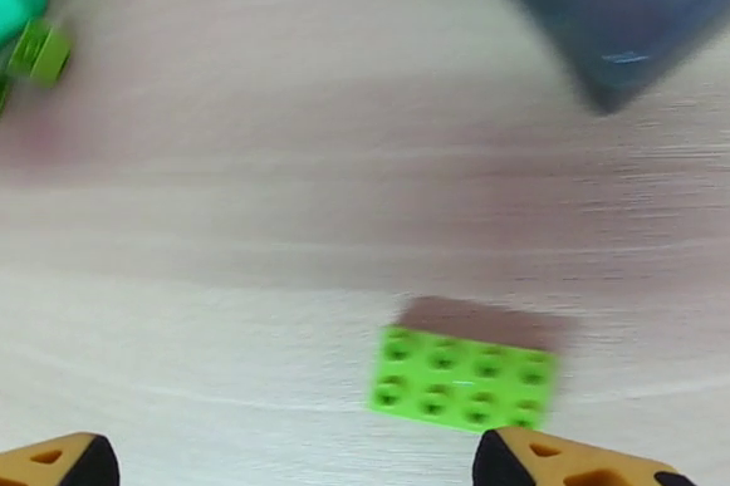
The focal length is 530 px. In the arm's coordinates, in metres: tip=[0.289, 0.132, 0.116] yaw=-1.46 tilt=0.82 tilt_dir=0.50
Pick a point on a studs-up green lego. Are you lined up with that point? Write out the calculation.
Studs-up green lego: at (471, 386)
Going straight down, the gripper lands at: (390, 408)
Offset right in the picture ≈ 0.028 m
Offset up in the picture ≈ 0.007 m
Picture right, in the arm's axes = (cos(yaw), sin(yaw)) = (cos(-1.46), sin(-1.46)) = (0.111, -0.994)
Picture up, in the arm's axes = (-sin(yaw), cos(yaw)) = (0.994, 0.111)
Move = offset right × picture right + offset up × picture up = 0.028 × (0.111, -0.994) + 0.007 × (0.994, 0.111) = (0.010, -0.027) m
Goal = tip + move = (0.289, 0.132) + (0.010, -0.027) = (0.299, 0.105) m
Distance to move = √(0.010² + (-0.027)²) = 0.029 m
Lined up (within 0.02 m)? 0.029 ≥ 0.02, so no
